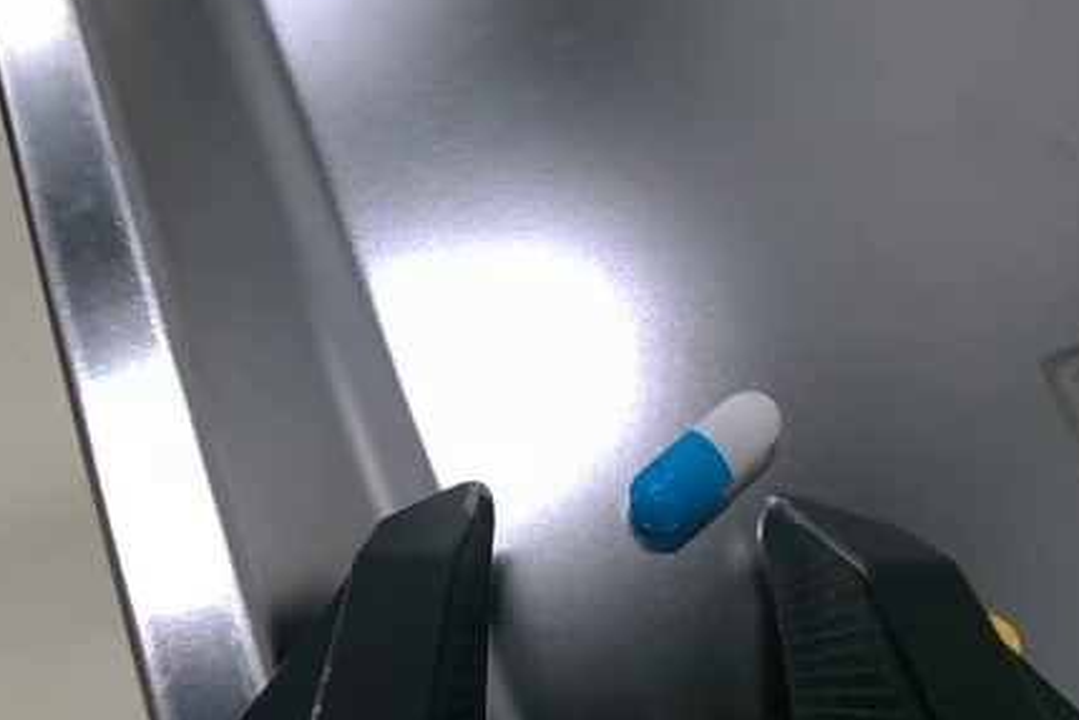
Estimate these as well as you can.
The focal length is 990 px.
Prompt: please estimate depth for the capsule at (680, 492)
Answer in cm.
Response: Approx. 10.9 cm.

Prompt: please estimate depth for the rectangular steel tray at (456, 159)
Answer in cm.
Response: Approx. 12.9 cm.

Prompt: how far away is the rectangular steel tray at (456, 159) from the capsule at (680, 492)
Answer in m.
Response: Approx. 0.054 m.

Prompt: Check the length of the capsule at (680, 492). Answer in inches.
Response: Approx. 0.9 in.

